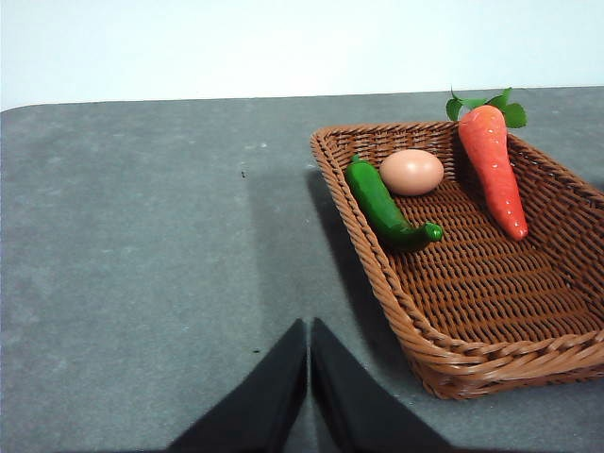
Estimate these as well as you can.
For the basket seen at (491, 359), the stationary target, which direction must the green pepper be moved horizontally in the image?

right

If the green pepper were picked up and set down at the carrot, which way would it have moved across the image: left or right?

right

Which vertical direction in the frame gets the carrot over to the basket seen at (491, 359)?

down

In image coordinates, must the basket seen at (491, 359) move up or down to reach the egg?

up

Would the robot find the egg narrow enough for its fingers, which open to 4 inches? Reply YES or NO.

YES

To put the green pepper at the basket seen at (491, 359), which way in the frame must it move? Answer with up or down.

down

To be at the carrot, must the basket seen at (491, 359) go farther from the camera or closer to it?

farther

